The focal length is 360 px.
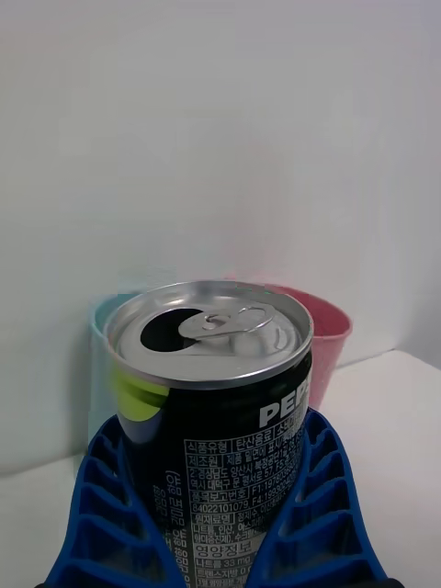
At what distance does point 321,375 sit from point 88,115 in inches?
14.40

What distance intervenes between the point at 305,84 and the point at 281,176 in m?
0.111

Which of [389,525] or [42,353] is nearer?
[42,353]

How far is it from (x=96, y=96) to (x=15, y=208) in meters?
0.124

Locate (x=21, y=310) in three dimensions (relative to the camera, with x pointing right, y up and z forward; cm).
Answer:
(-19.6, -1.5, 35.6)

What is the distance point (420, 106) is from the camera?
1.920 ft

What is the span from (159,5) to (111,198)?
0.177 meters

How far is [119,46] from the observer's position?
317 mm

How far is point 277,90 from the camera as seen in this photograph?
1.395ft

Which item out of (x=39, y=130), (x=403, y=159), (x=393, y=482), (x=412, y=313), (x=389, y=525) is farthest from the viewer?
(x=412, y=313)

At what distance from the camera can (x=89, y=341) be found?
41.1cm

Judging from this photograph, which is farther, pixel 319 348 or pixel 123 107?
pixel 319 348

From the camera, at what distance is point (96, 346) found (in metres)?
0.327

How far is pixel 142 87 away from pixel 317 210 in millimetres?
310

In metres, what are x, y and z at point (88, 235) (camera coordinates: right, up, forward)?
(-0.133, 0.061, 0.366)

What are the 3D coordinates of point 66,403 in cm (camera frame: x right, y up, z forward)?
(-18.1, -12.8, 42.6)

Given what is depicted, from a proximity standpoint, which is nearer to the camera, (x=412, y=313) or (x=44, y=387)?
(x=44, y=387)

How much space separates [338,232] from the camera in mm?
597

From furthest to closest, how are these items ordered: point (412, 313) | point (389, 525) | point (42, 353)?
point (412, 313)
point (389, 525)
point (42, 353)

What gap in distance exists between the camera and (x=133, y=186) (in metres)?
0.372

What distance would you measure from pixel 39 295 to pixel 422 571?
0.515 metres

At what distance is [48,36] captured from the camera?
0.941 feet

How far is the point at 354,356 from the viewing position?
80.5 cm
